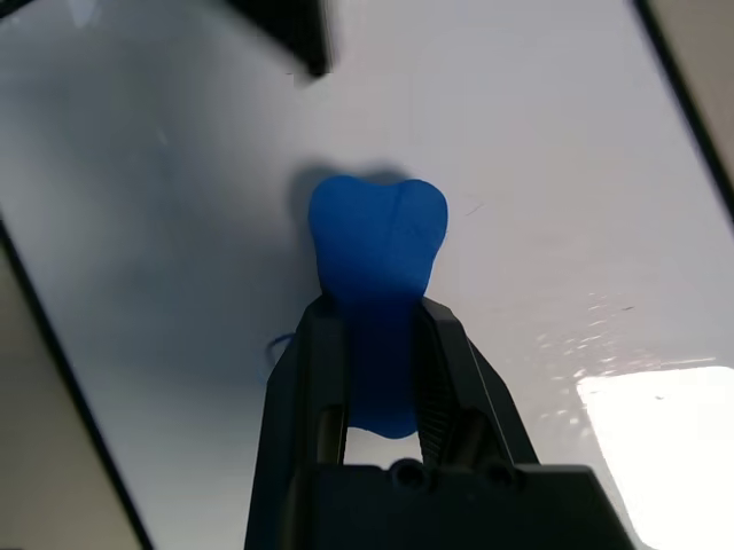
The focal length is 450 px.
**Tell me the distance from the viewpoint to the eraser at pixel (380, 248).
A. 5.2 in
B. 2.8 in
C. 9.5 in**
A

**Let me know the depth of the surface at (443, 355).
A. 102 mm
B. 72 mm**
A

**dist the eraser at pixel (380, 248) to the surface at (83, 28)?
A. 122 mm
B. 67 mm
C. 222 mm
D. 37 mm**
A

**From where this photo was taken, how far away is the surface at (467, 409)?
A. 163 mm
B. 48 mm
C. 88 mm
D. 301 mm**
C

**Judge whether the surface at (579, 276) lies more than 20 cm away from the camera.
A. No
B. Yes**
A

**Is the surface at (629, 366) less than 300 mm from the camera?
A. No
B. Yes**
B

